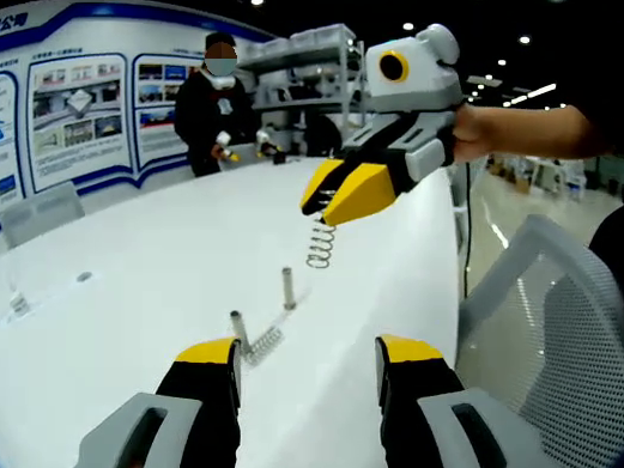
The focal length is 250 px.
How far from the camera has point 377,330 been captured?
0.916 ft

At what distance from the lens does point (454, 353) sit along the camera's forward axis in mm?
229

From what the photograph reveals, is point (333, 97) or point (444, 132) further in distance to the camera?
point (333, 97)

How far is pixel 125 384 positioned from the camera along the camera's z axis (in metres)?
0.180

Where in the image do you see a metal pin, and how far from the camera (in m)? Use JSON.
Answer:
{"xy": [286, 287], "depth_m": 0.307}

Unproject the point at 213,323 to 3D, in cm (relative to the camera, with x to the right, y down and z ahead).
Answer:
(-12.3, 11.5, 29.1)

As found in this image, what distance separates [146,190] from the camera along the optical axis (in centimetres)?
197.8

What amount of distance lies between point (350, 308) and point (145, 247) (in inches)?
17.89

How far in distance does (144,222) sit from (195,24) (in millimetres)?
2625

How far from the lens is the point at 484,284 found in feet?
0.918

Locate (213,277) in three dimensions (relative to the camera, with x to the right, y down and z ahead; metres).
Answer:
(-0.159, 0.071, 0.387)

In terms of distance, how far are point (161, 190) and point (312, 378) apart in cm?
109.3

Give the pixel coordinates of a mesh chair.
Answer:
(583, 335)

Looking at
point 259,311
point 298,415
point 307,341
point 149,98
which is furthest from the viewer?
point 149,98

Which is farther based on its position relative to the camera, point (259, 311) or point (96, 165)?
point (96, 165)

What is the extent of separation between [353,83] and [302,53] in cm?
71.8

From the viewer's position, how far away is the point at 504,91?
3.975 m

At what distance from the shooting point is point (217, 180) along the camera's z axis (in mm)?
1126

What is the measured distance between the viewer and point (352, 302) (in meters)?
0.333
